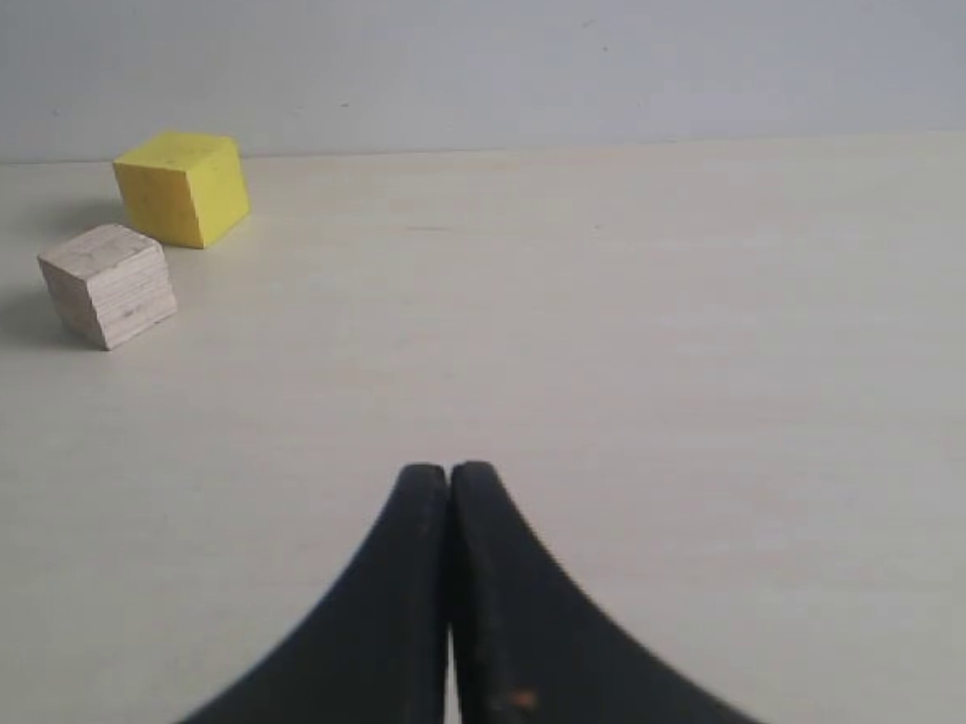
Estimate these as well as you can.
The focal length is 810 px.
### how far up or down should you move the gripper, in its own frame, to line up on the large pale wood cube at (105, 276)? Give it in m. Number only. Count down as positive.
0.074

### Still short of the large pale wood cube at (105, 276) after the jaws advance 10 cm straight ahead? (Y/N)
Y.

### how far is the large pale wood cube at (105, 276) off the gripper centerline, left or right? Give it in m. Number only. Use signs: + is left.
0.183

